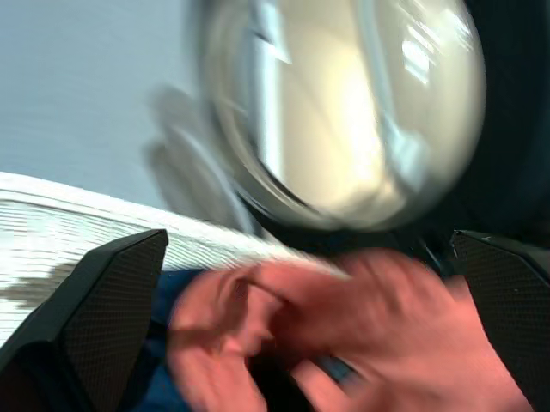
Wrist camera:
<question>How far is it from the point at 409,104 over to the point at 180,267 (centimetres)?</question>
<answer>25.7cm</answer>
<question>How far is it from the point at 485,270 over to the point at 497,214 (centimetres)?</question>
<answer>26.9cm</answer>
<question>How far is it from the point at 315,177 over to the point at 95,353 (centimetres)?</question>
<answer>30.6cm</answer>
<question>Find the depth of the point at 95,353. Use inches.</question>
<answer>2.8in</answer>
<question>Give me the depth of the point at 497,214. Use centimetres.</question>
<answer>31.3cm</answer>
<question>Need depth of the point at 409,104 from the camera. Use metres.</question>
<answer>0.298m</answer>
